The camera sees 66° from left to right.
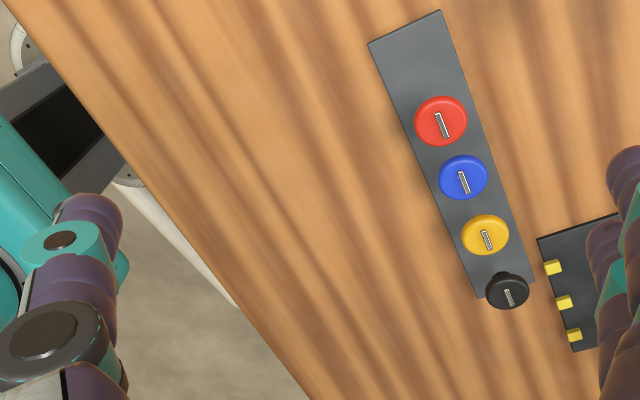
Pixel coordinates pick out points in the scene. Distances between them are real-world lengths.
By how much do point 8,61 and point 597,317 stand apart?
4.962 ft

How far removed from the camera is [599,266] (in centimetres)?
10.8

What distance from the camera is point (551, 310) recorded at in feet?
2.006

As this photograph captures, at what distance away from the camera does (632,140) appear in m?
0.487

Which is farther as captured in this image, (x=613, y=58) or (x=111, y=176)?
(x=111, y=176)

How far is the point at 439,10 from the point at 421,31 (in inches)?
0.88

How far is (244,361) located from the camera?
1.862m

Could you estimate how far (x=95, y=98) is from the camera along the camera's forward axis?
490 mm

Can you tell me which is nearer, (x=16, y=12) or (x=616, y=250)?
(x=616, y=250)

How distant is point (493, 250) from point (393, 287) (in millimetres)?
158

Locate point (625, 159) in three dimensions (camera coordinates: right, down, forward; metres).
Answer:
(0.063, -0.008, 0.102)

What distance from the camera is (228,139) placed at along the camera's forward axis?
50.7cm

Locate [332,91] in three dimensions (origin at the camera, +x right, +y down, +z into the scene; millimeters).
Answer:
(12, -104, 475)

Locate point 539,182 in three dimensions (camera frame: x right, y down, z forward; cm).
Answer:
(22.9, -1.8, 51.7)

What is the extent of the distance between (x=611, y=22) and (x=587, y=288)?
307mm

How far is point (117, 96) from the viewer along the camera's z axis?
487 millimetres

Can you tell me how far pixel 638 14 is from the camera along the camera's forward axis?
425 mm

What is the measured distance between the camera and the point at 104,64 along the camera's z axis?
0.471 m

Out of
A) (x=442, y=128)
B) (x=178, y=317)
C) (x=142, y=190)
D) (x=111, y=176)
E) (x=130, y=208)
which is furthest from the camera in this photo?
(x=178, y=317)

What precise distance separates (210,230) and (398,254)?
22.0cm

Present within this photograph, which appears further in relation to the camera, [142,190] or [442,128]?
[142,190]

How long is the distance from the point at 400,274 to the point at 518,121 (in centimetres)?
22.1

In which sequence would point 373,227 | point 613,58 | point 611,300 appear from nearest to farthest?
point 611,300
point 613,58
point 373,227
